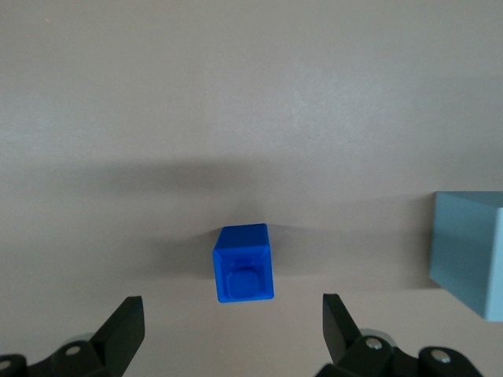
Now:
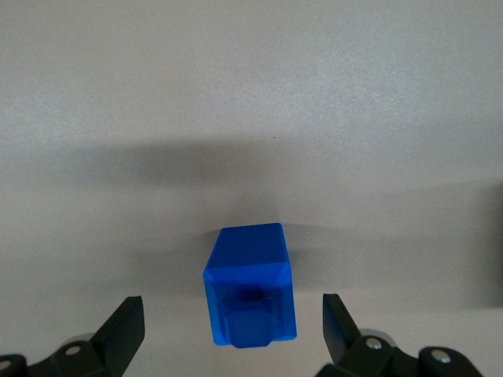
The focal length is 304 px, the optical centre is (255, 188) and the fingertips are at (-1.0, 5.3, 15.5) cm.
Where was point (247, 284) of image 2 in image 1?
[242, 259]
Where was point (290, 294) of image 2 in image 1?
[270, 269]
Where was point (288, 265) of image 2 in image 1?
[268, 247]
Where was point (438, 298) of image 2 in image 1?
[381, 280]
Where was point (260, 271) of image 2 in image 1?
[250, 250]
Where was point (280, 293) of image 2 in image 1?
[263, 267]
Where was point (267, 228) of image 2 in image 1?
[256, 226]
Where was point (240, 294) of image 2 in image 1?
[237, 265]
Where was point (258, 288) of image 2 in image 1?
[249, 263]
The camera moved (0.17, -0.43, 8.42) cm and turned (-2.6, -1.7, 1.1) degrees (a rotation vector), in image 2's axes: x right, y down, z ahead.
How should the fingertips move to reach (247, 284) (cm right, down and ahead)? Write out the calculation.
In image 1: (242, 259)
Lens distortion: small
Corrected for the turn = (242, 259) rotated by (2.6, 1.7, -1.1) degrees = (252, 245)
Parallax in y = 245 - 284 = -39 px
Pixels from centre = 245 - 188 = 57 px
Depth = (focal length * move down - pixels from centre * move ahead) / parallax = (304 * (-0.43) - 57 * 8.42) / (-39) = (-130.72 - 479.94) / (-39) = -610.66 / (-39) = 15.7 cm
Right of the camera = (x - centre x) * depth / focal length = (247 - 255) * 15.7 / 304 = -0.4 cm
Down from the camera = (y - centre y) * depth / focal length = (284 - 188) * 15.7 / 304 = 5.0 cm
Offset = (right, down, depth) - fingertips = (-0.4, 5.0, 15.7) - (-1.0, 5.3, 15.5) = (0.6, -0.3, 0.2) cm
Between the fingers? yes
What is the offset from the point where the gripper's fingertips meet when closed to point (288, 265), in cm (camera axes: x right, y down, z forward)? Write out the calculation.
In image 1: (268, 247)
Lens distortion: small
Corrected for the turn = (268, 247) rotated by (2.6, 1.7, -1.1) degrees = (278, 233)
Parallax in y = 233 - 265 = -32 px
Pixels from centre = 233 - 188 = 45 px
Depth = (focal length * move down - pixels from centre * move ahead) / parallax = (304 * (-0.43) - 45 * 8.42) / (-32) = (-130.72 - 378.9) / (-32) = -509.62 / (-32) = 15.9 cm
Right of the camera = (x - centre x) * depth / focal length = (288 - 255) * 15.9 / 304 = 1.7 cm
Down from the camera = (y - centre y) * depth / focal length = (265 - 188) * 15.9 / 304 = 4.0 cm
Offset = (right, down, depth) - fingertips = (1.7, 4.0, 15.9) - (-1.0, 5.3, 15.5) = (2.7, -1.3, 0.4) cm
Between the fingers? maybe
